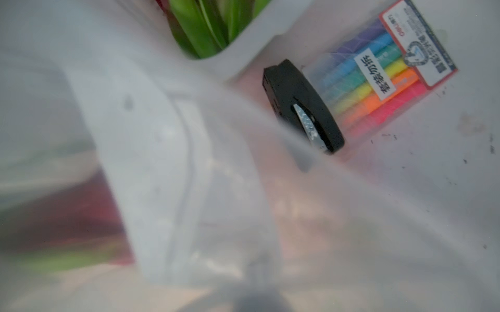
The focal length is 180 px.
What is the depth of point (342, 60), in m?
0.19
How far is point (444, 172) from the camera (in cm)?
19.6
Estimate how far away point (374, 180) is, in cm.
19.7
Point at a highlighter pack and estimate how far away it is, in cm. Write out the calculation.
Location: (365, 79)
Opposite edges: (284, 120), (438, 41)
Span in the image = sqrt((438 - 284)^2 + (120 - 41)^2) = 173 px
Actual span ≈ 18.4 cm
Distance from the camera = focal length * actual span / span in the image = 180 * 18.4 / 173 = 19.1 cm
